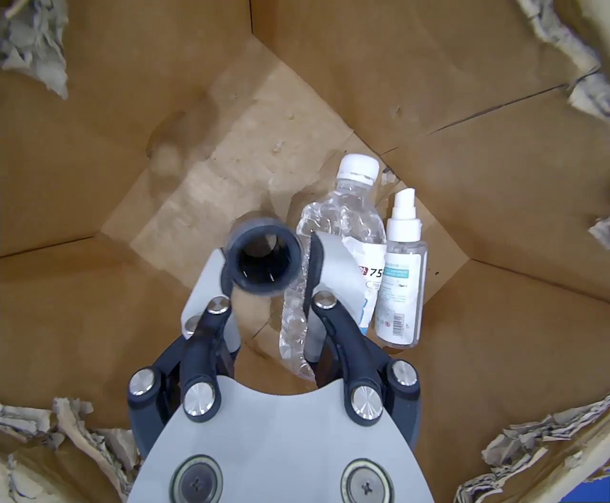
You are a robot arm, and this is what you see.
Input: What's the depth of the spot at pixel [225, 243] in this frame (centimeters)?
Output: 20 cm from the camera.
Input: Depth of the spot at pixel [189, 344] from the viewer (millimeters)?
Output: I'd estimate 75 mm.
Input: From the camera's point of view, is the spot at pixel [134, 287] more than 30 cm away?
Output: No
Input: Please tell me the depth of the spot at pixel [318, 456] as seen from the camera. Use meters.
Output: Roughly 0.05 m.
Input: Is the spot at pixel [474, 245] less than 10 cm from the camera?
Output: No
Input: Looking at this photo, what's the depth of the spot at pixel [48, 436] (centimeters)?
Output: Somewhere near 8 cm.
